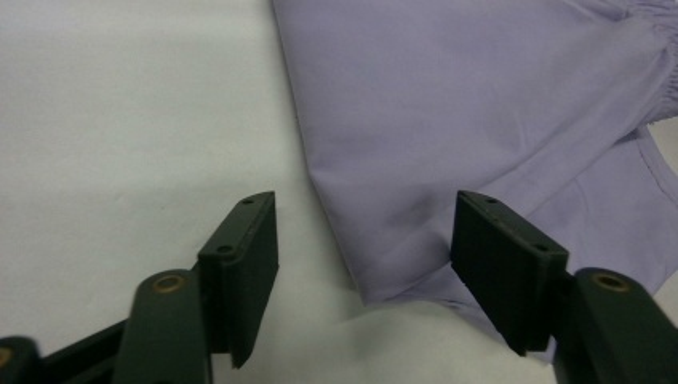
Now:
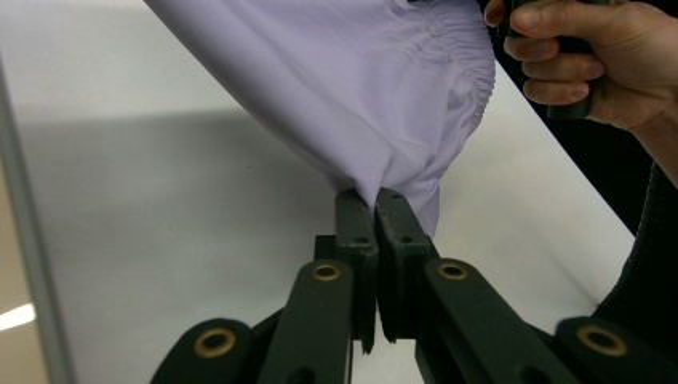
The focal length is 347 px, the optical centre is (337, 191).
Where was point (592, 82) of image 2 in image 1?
out of view
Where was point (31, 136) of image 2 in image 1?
out of view
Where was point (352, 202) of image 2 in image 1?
on the gripper
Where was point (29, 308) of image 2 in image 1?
out of view
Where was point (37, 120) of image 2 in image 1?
out of view
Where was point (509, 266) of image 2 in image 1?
out of view
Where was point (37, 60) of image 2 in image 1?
out of view
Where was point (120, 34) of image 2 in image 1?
out of view
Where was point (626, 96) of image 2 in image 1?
out of view
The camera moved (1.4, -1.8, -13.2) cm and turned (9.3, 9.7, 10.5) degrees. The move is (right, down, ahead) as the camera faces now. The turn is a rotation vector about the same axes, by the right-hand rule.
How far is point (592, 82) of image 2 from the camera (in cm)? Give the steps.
In image 1: out of view, so can't triangulate
Depth ≈ 23.2 cm
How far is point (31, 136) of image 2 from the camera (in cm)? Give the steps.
In image 1: out of view, so can't triangulate
Depth ≈ 20.4 cm
